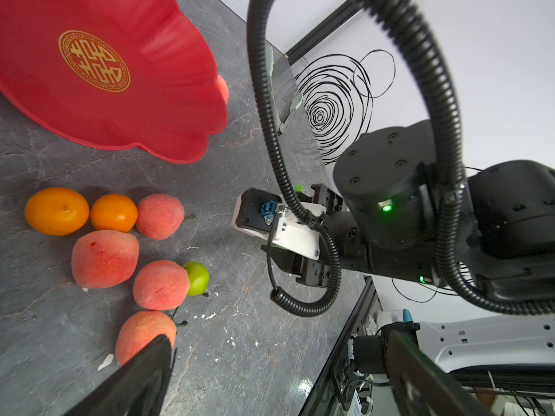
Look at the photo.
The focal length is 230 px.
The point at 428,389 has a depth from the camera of 6.8 cm.
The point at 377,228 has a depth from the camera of 16.1 cm.
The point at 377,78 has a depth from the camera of 67.7 cm.
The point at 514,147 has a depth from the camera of 54.2 cm.
